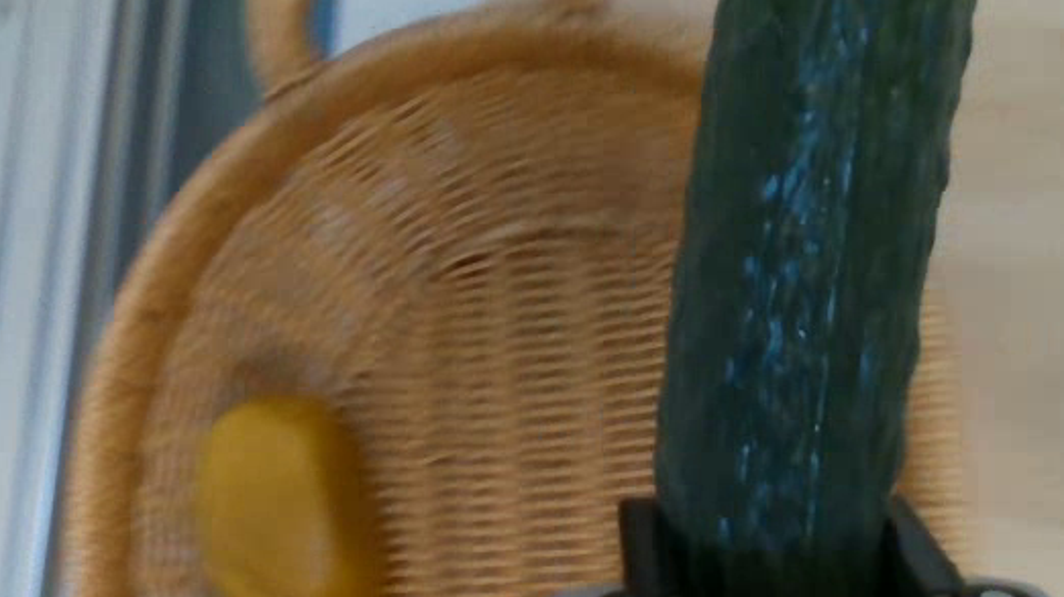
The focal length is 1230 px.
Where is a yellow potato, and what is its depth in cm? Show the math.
Position in the image: (288, 526)
Edges: (201, 559), (379, 515)
Apparent span = √((379 - 201)² + (559 - 515)²) = 183 px
Actual span ≈ 5.6 cm
Distance = focal length × actual span / apparent span = 1230 × 5.6 / 183 = 37.6 cm
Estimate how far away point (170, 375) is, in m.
0.412
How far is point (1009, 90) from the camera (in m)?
0.371
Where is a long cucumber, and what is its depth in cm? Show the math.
Position in the image: (816, 274)
Edges: (673, 282), (919, 317)
Apparent span = √((919 - 673)² + (317 - 282)²) = 248 px
Actual span ≈ 3.1 cm
Distance = focal length × actual span / apparent span = 1230 × 3.1 / 248 = 15.4 cm
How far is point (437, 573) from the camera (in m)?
0.412
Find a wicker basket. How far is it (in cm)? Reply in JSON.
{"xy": [496, 274], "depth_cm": 42.1}
